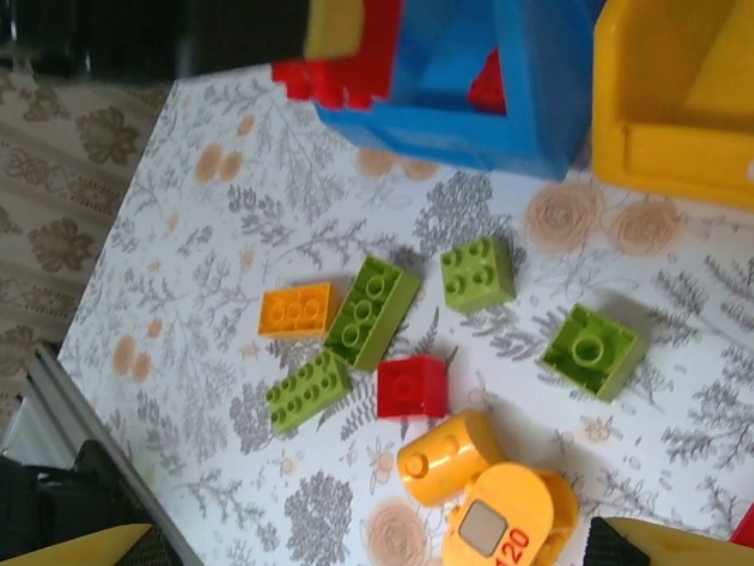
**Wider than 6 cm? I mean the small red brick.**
no

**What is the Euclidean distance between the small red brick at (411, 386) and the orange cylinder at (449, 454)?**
4.6 cm

